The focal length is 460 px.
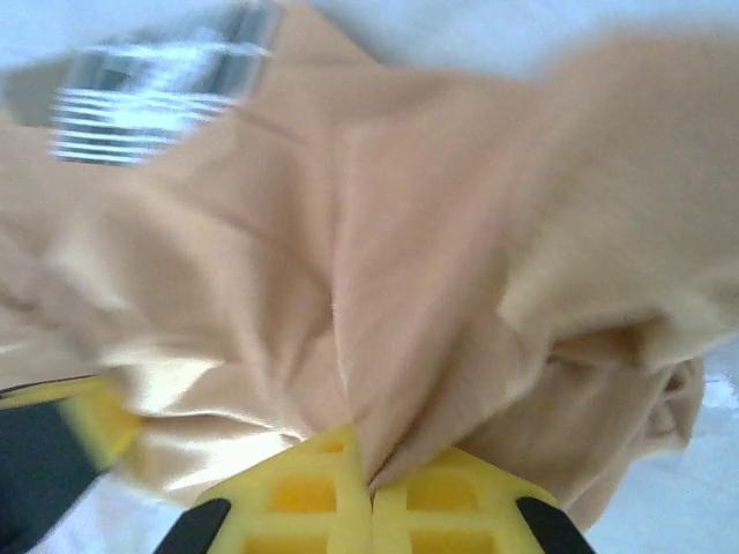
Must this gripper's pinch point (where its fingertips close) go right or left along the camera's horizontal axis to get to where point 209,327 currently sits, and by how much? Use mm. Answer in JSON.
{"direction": "left", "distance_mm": 56}

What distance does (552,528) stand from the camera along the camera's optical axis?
5.6 cm

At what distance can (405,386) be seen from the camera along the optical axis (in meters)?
0.09

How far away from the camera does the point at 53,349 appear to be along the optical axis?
31.7cm

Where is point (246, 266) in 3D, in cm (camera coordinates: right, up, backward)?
(-3.8, 0.4, -14.5)

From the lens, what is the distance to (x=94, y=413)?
19.3cm

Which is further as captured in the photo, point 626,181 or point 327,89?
point 327,89

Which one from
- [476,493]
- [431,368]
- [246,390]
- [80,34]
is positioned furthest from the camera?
[80,34]

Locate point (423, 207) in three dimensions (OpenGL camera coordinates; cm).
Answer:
(1.4, 1.8, -11.2)

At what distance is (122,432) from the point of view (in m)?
0.20

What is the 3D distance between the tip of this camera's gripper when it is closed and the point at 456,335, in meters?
0.03

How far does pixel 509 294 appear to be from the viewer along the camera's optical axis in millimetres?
102

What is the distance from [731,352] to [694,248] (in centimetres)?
3.7

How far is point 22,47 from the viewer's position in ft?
0.76

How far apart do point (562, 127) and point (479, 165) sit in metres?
0.02

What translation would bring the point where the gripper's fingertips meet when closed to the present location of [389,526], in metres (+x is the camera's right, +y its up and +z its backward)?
(0.002, 0.004, 0.036)

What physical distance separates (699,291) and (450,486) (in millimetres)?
72

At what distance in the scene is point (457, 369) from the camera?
0.10 m

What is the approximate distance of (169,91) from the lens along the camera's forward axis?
148mm

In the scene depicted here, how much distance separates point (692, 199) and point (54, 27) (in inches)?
10.42

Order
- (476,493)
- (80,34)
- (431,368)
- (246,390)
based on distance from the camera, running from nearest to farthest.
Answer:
(476,493) < (431,368) < (246,390) < (80,34)

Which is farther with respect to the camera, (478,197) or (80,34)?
(80,34)

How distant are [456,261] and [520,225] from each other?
0.052ft

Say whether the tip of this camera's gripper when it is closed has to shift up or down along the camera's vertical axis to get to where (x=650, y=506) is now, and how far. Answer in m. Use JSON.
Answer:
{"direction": "down", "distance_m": 0.034}

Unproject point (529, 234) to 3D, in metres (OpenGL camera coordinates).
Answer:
(0.036, 0.010, -0.100)

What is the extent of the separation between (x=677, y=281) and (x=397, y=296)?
0.199 feet

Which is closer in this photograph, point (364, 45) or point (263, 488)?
point (263, 488)
